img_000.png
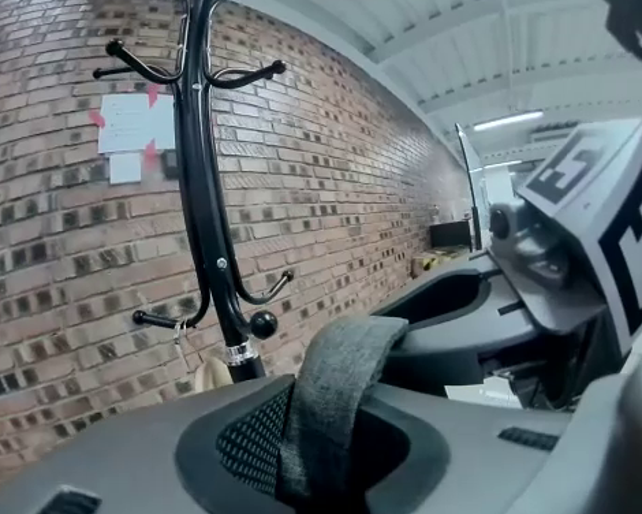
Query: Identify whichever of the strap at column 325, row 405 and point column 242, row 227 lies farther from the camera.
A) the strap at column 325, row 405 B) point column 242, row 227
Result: B
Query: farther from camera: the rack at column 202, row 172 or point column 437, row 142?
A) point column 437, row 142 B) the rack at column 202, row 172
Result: A
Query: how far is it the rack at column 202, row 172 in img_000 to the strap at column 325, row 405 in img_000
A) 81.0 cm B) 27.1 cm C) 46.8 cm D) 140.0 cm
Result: B
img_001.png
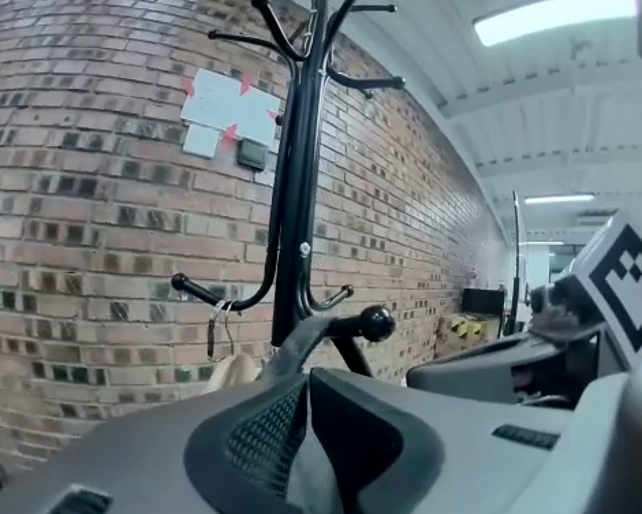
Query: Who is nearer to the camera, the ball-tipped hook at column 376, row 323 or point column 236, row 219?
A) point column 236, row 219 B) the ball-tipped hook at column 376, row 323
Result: B
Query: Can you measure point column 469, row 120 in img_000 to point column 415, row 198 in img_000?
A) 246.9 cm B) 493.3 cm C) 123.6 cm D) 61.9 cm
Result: A
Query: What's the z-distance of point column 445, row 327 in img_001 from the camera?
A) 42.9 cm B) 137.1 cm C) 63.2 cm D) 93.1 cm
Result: B
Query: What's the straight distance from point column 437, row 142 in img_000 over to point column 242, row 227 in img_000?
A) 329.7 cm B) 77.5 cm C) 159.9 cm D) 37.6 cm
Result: A
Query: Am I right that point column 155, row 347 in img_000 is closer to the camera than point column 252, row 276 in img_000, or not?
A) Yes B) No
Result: A
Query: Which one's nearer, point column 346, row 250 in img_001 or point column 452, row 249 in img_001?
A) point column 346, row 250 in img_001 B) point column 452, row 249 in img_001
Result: A
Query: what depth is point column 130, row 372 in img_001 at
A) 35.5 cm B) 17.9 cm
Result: A
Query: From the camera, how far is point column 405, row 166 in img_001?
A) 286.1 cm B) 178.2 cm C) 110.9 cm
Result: C
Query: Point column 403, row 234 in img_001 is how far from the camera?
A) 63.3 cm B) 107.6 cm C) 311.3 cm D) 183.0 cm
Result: B
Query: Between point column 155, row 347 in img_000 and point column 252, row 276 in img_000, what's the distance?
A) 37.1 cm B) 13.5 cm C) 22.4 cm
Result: A
